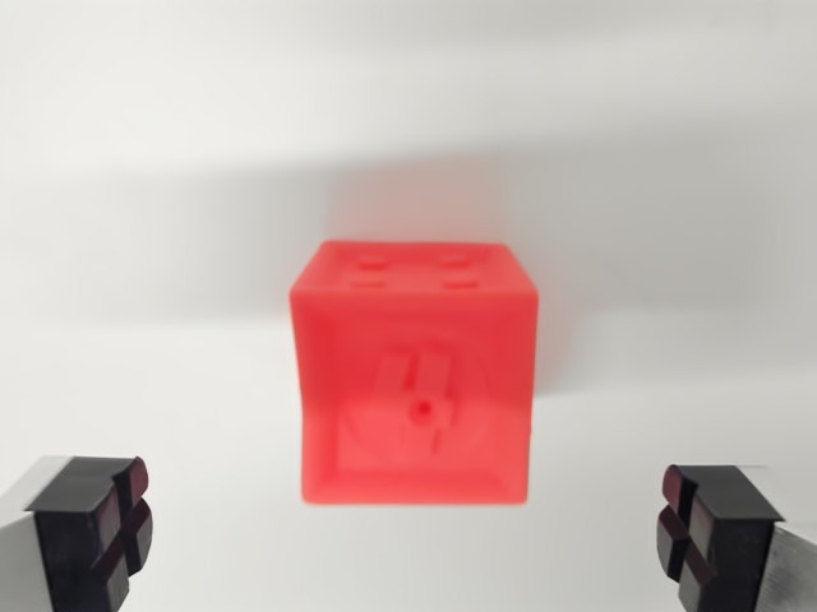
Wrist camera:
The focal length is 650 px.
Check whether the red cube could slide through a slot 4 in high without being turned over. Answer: yes
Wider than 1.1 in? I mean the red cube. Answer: yes
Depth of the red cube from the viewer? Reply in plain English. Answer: The image puts the red cube at a depth of 5.6 in.
